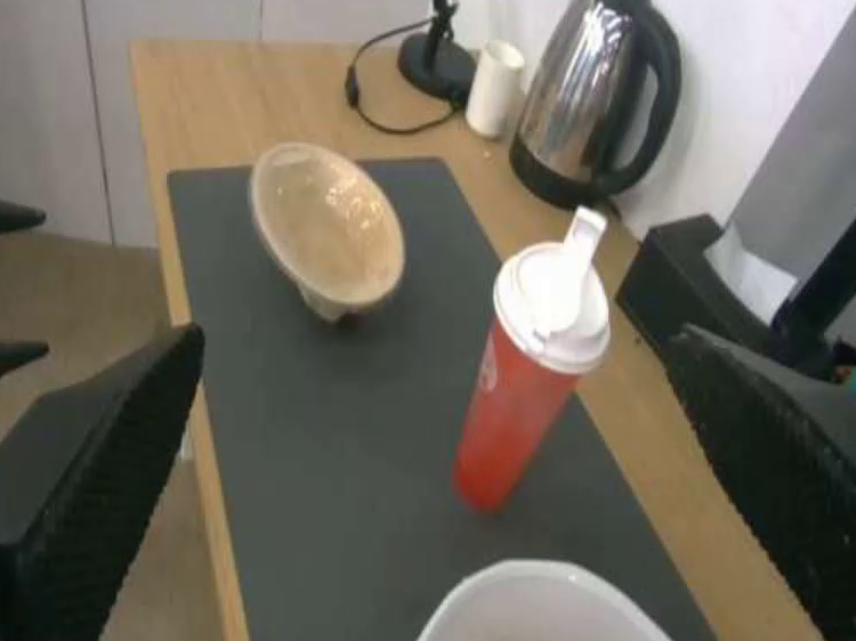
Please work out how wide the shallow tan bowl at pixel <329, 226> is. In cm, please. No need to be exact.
21

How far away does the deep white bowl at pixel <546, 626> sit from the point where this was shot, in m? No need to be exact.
0.42

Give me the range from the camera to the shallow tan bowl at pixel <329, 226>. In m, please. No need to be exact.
0.65

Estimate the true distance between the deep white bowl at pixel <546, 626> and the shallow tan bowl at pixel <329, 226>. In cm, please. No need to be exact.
40

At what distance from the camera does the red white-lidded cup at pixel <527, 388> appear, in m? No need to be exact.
0.41

